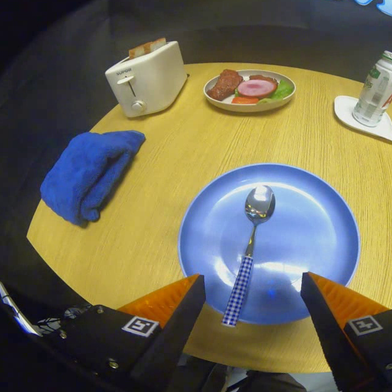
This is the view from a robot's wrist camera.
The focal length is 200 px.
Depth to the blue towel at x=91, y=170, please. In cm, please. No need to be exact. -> Maybe 26cm.
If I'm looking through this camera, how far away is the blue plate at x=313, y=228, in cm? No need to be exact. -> Somewhere near 20cm.
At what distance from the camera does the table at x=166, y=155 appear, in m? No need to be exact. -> Estimated at 0.33m.
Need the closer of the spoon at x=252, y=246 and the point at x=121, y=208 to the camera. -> Looks like the spoon at x=252, y=246.
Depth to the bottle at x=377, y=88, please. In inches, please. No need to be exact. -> 7in.
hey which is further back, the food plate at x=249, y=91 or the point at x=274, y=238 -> The food plate at x=249, y=91 lies farther out.
